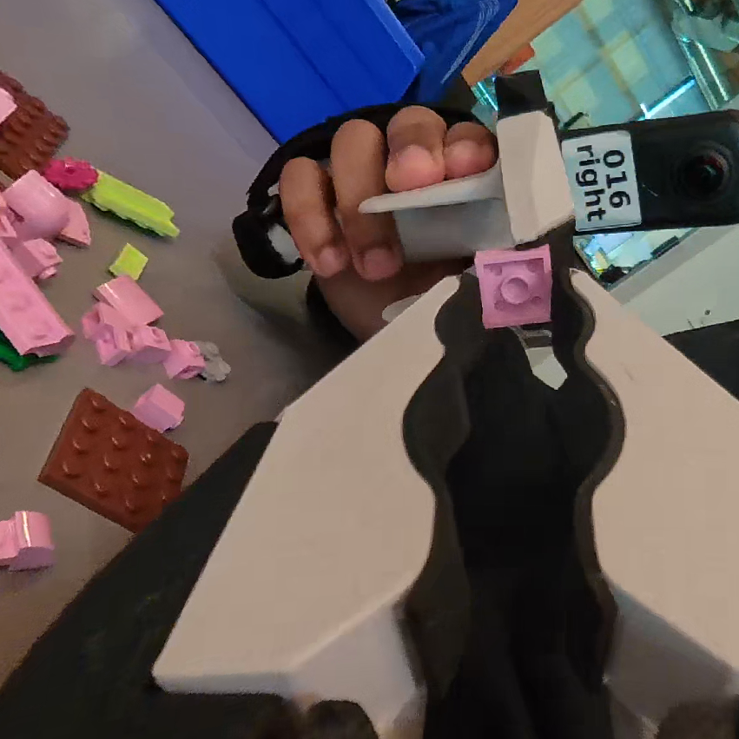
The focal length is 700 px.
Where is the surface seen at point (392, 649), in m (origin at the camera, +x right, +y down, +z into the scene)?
(0.003, 0.027, 0.070)

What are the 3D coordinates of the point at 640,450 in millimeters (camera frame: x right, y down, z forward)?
(35, 10, 84)

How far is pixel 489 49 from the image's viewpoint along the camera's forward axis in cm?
269.4

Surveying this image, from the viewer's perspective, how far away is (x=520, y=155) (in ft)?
0.560

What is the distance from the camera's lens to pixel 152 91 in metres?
0.365

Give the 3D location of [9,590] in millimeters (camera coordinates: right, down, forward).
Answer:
(-65, 41, 155)

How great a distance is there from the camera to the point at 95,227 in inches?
10.03

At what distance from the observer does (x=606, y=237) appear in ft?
14.860

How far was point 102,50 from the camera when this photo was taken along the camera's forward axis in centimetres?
34.7

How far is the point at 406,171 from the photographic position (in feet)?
0.735

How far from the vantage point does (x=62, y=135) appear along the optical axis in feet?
0.866

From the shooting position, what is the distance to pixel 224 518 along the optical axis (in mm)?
86
